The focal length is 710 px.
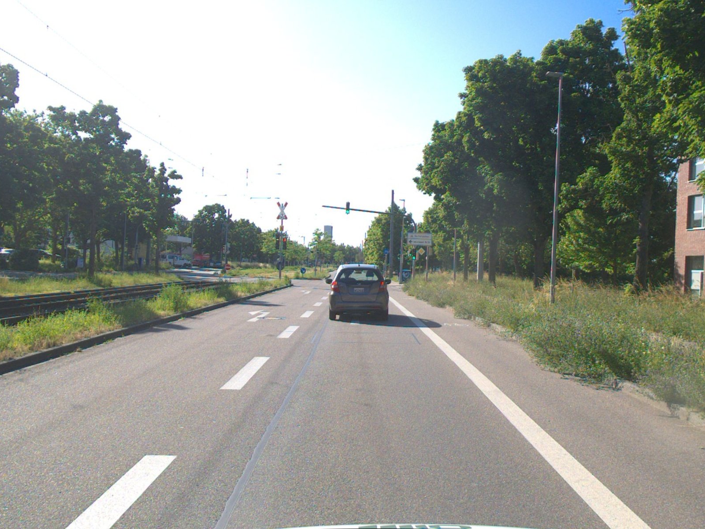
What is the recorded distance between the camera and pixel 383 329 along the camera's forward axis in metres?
16.8

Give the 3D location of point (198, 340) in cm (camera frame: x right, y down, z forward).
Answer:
(-295, 139, 1371)

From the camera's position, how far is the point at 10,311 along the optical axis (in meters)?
21.2

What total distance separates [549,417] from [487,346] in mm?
6327

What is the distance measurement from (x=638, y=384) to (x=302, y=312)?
48.7ft

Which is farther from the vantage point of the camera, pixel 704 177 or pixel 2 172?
pixel 2 172

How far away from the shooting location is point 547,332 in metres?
12.0

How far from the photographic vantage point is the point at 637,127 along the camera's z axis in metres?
21.4

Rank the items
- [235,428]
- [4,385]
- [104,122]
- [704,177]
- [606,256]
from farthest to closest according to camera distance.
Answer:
[606,256] > [104,122] > [704,177] > [4,385] > [235,428]

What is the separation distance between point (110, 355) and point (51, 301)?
17582 millimetres

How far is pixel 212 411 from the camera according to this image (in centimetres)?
736

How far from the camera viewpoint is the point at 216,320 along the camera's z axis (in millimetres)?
18574

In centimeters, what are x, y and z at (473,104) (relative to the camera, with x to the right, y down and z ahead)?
(534, -672, 3117)

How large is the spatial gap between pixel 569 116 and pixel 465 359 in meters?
21.9

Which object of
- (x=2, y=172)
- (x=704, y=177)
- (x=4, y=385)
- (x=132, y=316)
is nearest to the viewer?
(x=4, y=385)

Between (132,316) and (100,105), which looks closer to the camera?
(132,316)

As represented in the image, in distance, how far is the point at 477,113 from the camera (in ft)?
102

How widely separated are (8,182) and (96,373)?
19.8m

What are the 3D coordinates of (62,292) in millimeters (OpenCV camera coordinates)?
(-12495, 1128, 31140)

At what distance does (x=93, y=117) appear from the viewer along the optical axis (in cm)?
3938

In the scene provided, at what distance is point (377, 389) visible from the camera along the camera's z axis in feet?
28.3

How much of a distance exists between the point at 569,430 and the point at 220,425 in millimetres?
3295

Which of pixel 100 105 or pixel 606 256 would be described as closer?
pixel 100 105
